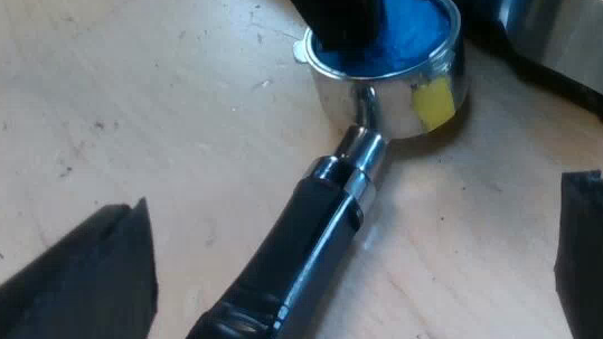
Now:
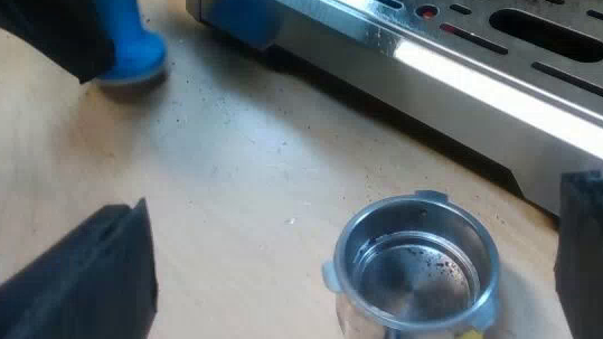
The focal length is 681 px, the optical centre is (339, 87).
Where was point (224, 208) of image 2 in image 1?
[193, 71]
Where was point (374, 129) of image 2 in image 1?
out of view
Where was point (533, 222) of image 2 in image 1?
[522, 79]
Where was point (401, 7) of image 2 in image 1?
out of view
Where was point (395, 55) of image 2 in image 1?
out of view
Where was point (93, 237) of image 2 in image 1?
on the gripper
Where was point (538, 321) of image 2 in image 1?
[526, 175]
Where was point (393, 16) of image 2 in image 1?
out of view
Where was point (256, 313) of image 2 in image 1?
[229, 173]
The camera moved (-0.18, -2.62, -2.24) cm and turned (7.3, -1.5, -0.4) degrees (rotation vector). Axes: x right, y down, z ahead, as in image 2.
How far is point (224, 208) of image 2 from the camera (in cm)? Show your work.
Match in image 1: (193, 71)
Lens distortion: small
With the camera's turn undone = (193, 71) rotated by (-7.3, 1.5, 0.4) degrees = (211, 157)
Parallax in y = 157 - 208 = -51 px
Pixels from centre = 157 - 87 = 70 px
Depth = (focal length · move down - pixels from centre · move ahead) / parallax = (681 · (-2.62) - 70 · (-2.24)) / (-51) = (-1784.22 - (-156.8)) / (-51) = -1627.42 / (-51) = 31.9 cm
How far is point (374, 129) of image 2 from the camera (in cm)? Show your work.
Match in image 1: out of view, so can't triangulate
Depth by eye ≈ 35.6 cm
